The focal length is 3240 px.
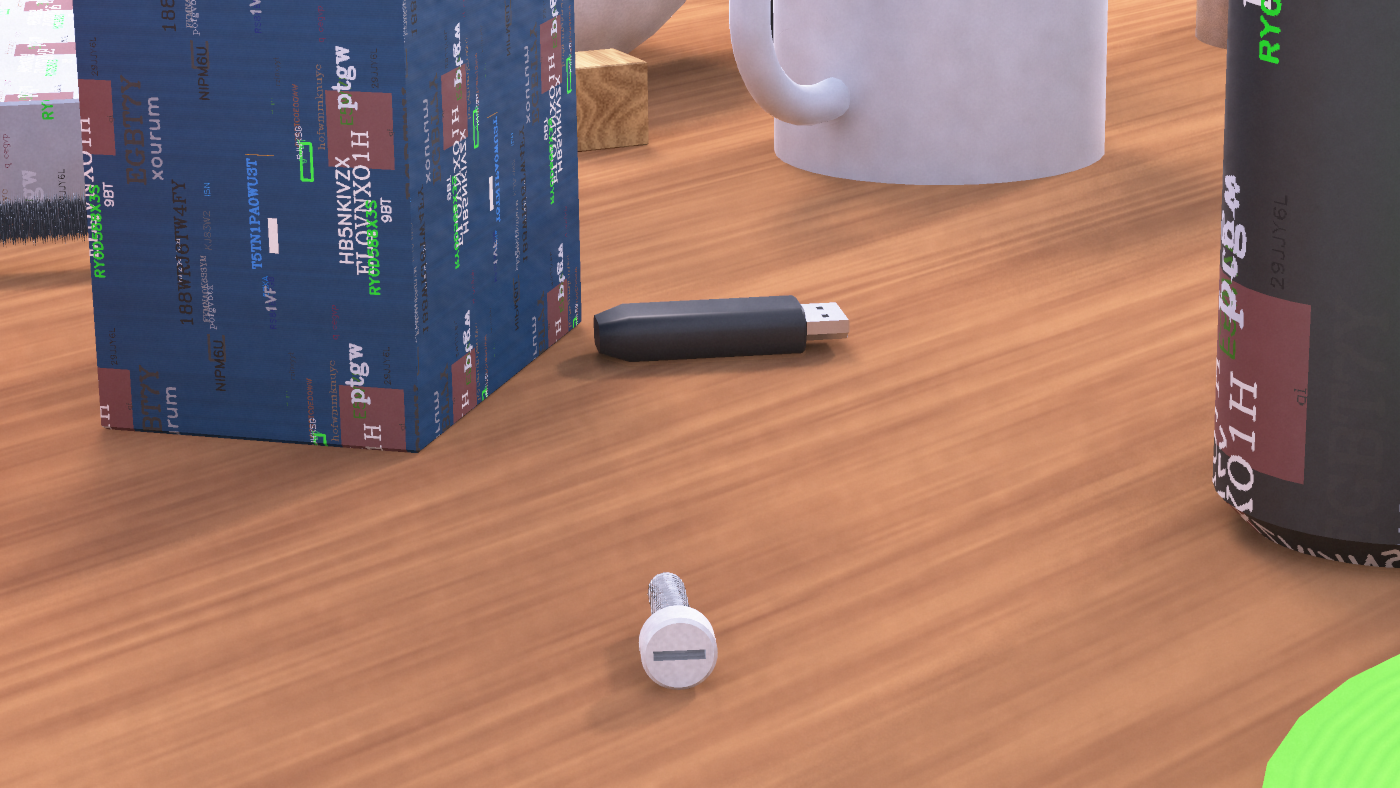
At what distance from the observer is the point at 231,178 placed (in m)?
0.589

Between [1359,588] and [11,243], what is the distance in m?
0.364

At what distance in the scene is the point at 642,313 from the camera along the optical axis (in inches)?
25.64

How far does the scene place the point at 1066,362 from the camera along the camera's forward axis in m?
0.648

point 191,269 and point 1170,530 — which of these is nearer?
point 1170,530

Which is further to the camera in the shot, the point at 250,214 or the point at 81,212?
the point at 81,212

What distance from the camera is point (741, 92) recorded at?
3.023 feet

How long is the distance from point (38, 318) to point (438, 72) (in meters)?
0.144

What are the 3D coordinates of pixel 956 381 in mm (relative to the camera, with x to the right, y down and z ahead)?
(50, -2, 636)

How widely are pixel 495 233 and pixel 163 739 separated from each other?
183 millimetres

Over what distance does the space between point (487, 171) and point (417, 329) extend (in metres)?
0.044

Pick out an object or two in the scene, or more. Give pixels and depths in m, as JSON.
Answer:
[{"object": "plug", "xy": [715, 328], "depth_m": 0.650}, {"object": "bolt", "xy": [675, 637], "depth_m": 0.477}]

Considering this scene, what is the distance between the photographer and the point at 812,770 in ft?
1.478

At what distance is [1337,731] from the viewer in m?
0.421

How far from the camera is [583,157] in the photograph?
0.840 m

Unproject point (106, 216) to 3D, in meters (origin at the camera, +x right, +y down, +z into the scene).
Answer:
(-0.110, -0.033, 0.599)

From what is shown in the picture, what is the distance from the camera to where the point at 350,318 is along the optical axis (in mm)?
590

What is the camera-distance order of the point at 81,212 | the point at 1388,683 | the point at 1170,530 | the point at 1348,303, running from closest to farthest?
1. the point at 1388,683
2. the point at 1348,303
3. the point at 1170,530
4. the point at 81,212
